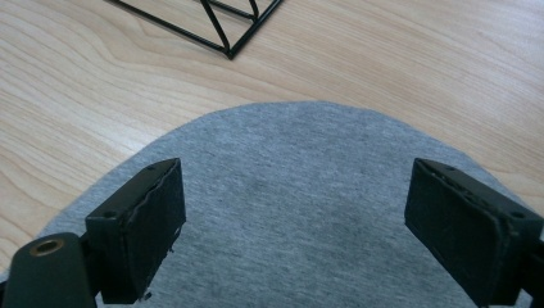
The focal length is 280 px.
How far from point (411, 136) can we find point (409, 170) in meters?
0.018

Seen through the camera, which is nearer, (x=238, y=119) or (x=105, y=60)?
(x=238, y=119)

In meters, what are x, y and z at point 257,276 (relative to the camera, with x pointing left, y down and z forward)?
(0.006, 0.050, 0.114)

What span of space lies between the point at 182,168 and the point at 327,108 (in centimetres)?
8.0

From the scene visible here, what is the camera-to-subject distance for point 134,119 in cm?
15.0

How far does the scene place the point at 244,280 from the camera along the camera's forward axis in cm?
11.3

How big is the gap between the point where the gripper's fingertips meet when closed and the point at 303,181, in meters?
0.021

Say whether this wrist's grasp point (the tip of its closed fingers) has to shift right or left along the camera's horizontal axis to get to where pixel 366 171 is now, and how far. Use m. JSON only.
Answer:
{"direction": "right", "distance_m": 0.037}

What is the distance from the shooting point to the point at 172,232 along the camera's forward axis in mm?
81

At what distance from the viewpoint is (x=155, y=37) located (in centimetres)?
17.6

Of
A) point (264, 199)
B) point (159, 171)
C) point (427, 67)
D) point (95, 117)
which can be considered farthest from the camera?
point (427, 67)

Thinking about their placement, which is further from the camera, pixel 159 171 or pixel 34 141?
pixel 34 141

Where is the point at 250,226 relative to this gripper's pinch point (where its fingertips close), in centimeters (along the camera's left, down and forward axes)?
(1.8, 2.5, 1.0)

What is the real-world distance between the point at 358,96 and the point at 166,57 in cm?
11.7

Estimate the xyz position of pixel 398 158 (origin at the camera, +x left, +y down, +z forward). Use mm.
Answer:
(-62, 2, 136)

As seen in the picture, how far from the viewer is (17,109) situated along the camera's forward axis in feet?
0.495

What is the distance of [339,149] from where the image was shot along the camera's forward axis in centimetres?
13.8

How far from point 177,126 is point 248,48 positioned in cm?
6.7

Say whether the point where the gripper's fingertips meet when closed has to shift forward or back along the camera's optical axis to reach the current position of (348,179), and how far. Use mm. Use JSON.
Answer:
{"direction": "forward", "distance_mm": 20}

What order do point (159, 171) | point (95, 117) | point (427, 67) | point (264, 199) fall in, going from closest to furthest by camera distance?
point (159, 171), point (264, 199), point (95, 117), point (427, 67)

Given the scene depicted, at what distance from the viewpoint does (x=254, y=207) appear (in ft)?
0.414

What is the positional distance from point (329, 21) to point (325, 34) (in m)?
0.012

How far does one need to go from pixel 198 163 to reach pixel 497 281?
11.3cm

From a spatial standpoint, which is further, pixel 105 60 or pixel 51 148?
pixel 105 60

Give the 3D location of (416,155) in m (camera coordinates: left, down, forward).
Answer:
(-0.071, 0.001, 0.136)

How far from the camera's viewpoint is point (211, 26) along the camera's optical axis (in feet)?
0.592

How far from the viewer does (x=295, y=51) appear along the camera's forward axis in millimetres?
173
